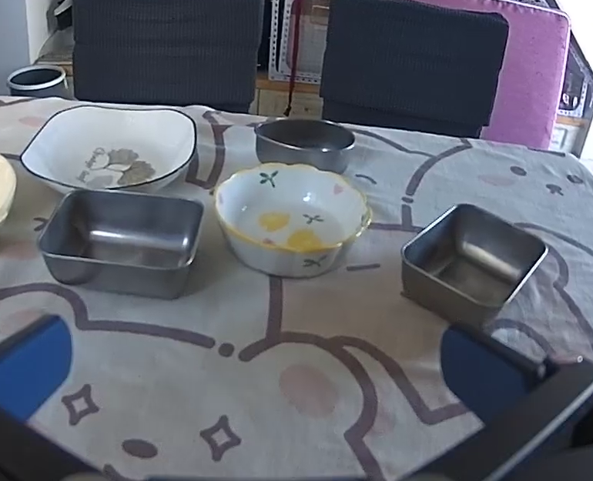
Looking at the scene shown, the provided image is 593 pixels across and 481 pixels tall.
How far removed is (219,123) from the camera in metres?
0.748

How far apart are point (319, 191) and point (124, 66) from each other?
27.15 inches

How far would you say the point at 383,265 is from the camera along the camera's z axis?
0.536m

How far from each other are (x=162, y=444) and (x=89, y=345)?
105 millimetres

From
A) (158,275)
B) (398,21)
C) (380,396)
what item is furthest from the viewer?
(398,21)

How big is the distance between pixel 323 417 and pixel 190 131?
41.3 cm

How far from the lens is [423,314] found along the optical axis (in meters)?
0.479

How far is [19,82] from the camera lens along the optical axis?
6.826 ft

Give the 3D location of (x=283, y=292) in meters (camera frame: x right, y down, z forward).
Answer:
(-0.011, 0.044, 0.477)

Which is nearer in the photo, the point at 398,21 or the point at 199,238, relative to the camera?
the point at 199,238

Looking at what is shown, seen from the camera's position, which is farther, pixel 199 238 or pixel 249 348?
pixel 199 238

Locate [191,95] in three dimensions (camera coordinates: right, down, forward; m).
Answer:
(-0.216, -0.299, 1.146)

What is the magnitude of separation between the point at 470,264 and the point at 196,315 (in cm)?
28.0

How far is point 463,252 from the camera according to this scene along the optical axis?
560mm

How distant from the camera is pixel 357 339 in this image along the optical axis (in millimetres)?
442

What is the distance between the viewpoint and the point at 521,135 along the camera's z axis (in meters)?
2.056

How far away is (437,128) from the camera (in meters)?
1.239

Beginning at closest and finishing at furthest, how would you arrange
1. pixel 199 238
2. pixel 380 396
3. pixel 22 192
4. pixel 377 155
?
1. pixel 380 396
2. pixel 199 238
3. pixel 22 192
4. pixel 377 155

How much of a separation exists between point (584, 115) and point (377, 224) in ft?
6.980

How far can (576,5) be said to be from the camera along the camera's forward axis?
199.1 cm

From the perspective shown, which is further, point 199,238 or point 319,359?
point 199,238

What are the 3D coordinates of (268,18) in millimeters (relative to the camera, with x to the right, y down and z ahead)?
(-103, -863, 2112)

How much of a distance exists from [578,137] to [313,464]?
2449mm
